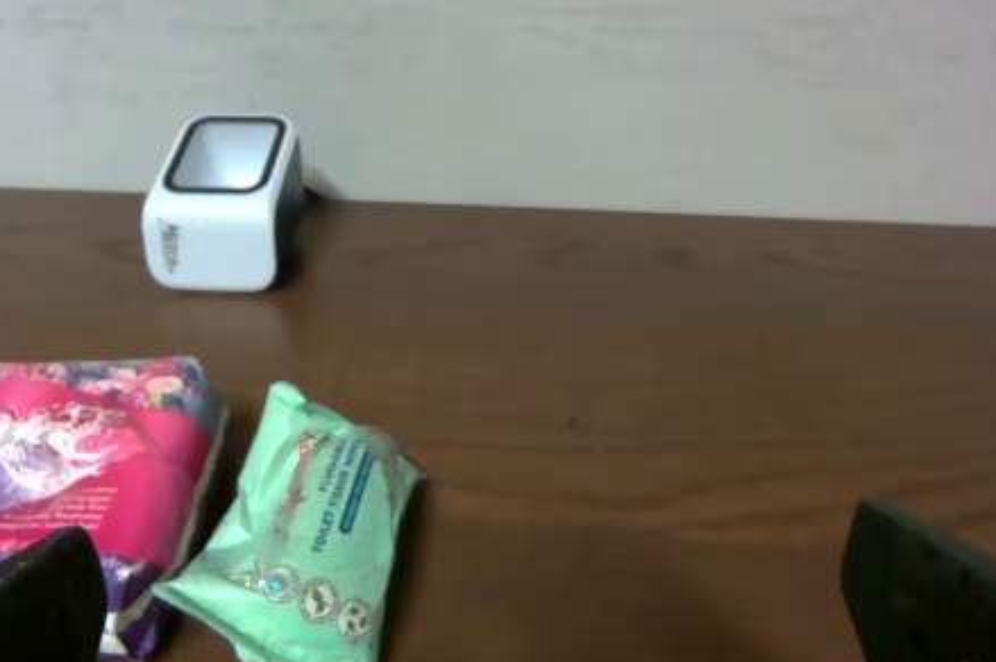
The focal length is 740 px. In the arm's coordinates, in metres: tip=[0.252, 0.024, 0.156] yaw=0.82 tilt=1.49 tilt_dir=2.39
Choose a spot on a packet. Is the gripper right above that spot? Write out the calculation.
Packet: pixel (284, 581)
Where the gripper would land: below the picture
Offset right in the picture ~ -0.058 m
Offset up in the picture ~ 0.103 m
Picture right, in the arm's axes = (cos(yaw), sin(yaw)) = (cos(0.82), sin(0.82)) = (0.682, 0.731)
Picture up, in the arm's axes = (-sin(yaw), cos(yaw)) = (-0.731, 0.682)
Move = offset right * picture right + offset up * picture up = -0.058 * (0.682, 0.731) + 0.103 * (-0.731, 0.682) = (-0.115, 0.028) m
Goal = tip + move = (0.252, 0.024) + (-0.115, 0.028) = (0.137, 0.052) m
Length of the move = sqrt((-0.115)**2 + 0.028**2) = 0.118 m
Lined up (within 0.02 m)? 0.118 >= 0.02, so no
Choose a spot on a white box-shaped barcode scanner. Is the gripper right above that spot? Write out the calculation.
White box-shaped barcode scanner: pixel (228, 193)
Where the gripper would land: below the picture
Offset right in the picture ~ -0.148 m
Offset up in the picture ~ 0.375 m
Picture right, in the arm's axes = (cos(yaw), sin(yaw)) = (cos(0.82), sin(0.82)) = (0.682, 0.731)
Picture up, in the arm's axes = (-sin(yaw), cos(yaw)) = (-0.731, 0.682)
Move = offset right * picture right + offset up * picture up = -0.148 * (0.682, 0.731) + 0.375 * (-0.731, 0.682) = (-0.375, 0.148) m
Goal = tip + move = (0.252, 0.024) + (-0.375, 0.148) = (-0.123, 0.172) m
Length of the move = sqrt((-0.375)**2 + 0.148**2) = 0.403 m
Lined up (within 0.02 m)? 0.403 >= 0.02, so no
